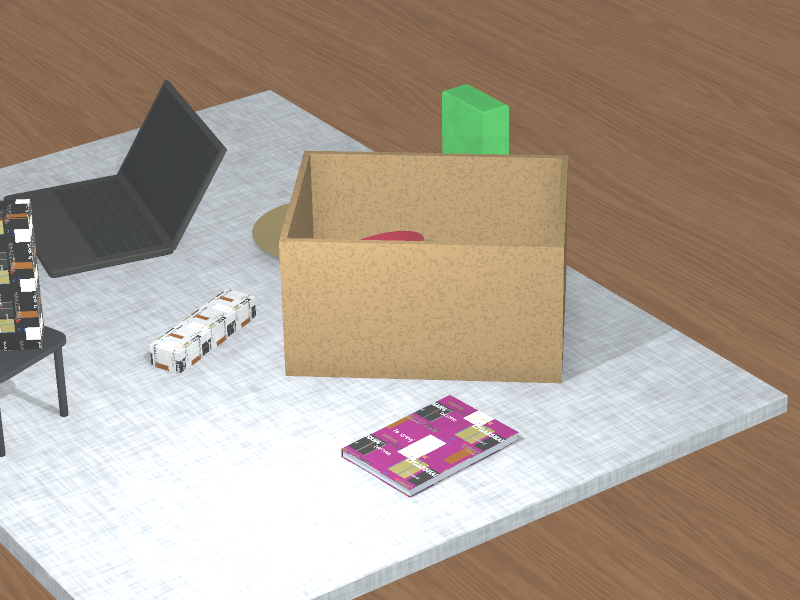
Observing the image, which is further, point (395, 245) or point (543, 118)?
point (543, 118)

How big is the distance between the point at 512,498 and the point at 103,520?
540 millimetres

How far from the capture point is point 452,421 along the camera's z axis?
3210mm

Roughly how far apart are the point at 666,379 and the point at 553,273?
243mm

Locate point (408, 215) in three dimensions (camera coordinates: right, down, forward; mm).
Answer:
(13, -129, 3537)

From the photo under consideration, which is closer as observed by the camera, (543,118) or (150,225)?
(150,225)

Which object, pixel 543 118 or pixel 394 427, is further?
pixel 543 118

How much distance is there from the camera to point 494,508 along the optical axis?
304.3 cm

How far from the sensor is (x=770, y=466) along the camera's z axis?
4.650 metres

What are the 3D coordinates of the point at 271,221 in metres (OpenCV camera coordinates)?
(-0.209, -0.128, 3.759)

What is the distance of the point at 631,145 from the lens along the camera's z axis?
5996 millimetres

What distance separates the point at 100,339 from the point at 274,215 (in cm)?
44.5

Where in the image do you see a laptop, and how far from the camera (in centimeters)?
(131, 197), 385.2 centimeters

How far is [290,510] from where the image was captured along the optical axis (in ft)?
10.000

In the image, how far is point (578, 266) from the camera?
541.6cm

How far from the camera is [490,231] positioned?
3.538 metres

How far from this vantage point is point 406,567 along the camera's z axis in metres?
2.956

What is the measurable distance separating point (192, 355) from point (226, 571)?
0.525 metres
